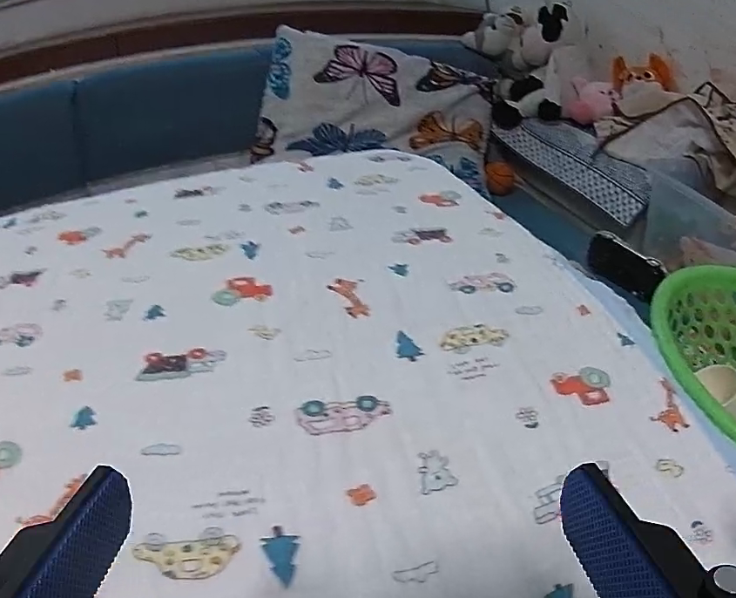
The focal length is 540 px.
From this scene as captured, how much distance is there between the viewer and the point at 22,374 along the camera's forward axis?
0.310 metres

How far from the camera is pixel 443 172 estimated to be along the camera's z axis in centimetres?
61.0

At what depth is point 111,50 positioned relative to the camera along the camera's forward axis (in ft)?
4.270

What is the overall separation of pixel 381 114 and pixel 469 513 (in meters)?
1.121

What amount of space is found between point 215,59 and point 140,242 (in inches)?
35.42

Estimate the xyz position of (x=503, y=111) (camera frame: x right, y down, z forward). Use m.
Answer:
(0.367, -0.504, 1.350)

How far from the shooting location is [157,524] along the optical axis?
230 millimetres

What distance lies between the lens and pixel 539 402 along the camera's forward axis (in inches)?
12.18

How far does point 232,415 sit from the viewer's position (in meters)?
0.295

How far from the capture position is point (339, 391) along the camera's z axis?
314mm

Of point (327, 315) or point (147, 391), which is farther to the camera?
point (327, 315)

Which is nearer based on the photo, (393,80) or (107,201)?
(107,201)

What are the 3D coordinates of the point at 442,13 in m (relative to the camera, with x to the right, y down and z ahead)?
(0.256, -0.945, 1.589)

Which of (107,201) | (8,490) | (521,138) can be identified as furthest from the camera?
(521,138)

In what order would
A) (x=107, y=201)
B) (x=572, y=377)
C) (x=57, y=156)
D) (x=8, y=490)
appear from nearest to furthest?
(x=8, y=490) → (x=572, y=377) → (x=107, y=201) → (x=57, y=156)

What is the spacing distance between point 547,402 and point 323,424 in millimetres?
135

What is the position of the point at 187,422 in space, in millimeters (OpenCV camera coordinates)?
(-102, 70, 288)

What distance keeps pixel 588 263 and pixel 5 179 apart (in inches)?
53.74

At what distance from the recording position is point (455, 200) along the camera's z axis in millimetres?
547

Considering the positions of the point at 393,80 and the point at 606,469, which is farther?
the point at 393,80

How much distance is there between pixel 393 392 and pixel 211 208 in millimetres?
309

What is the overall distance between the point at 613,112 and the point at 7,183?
1.480 m

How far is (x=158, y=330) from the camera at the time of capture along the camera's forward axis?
35.6cm
